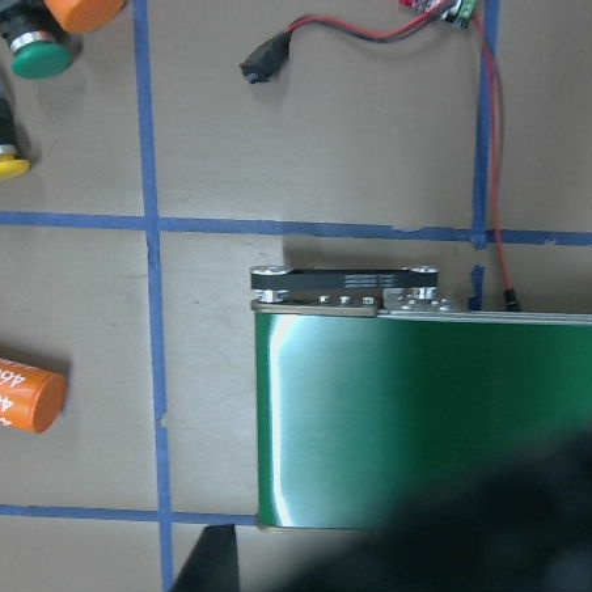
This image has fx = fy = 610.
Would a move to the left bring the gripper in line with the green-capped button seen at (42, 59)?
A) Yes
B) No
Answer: A
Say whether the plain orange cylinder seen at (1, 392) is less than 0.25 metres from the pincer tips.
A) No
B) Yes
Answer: A
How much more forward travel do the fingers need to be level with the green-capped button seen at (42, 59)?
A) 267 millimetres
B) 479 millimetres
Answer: A
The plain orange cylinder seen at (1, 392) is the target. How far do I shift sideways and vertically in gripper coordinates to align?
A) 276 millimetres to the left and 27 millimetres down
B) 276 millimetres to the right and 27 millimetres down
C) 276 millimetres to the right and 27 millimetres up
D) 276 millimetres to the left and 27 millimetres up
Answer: A
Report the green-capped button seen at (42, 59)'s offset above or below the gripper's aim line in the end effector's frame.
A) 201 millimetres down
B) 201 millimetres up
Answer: B
